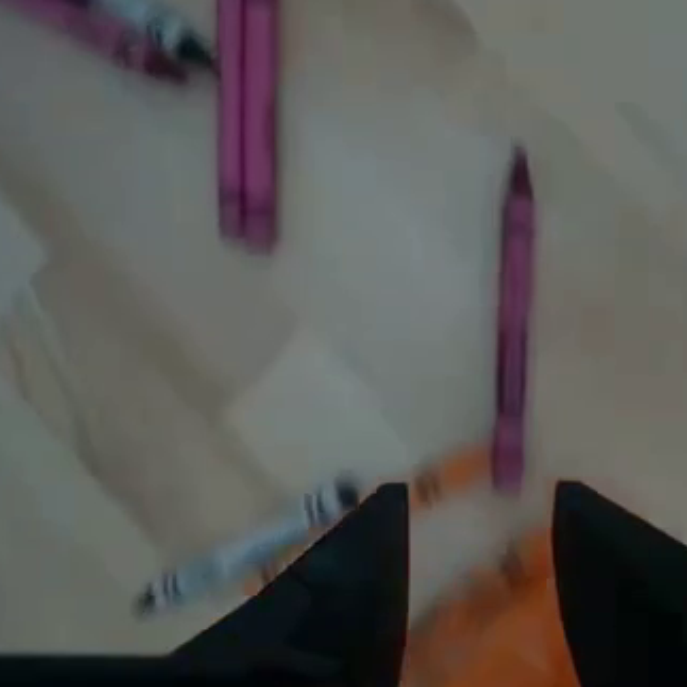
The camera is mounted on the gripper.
If the magenta crayon located at (517, 220) tows the purple crayon located at (128, 56) behind it, which way is the pair heading in the image, right or left?
Answer:
right
Putting the magenta crayon located at (517, 220) and the purple crayon located at (128, 56) in a lunchbox without changing their sideways order in the image, on which side does the purple crayon located at (128, 56) end up: left or right?
Answer:
left
Rotating the picture 90 degrees counterclockwise, which would sit farther left, the magenta crayon located at (517, 220) or the purple crayon located at (128, 56)?
Answer:
the purple crayon
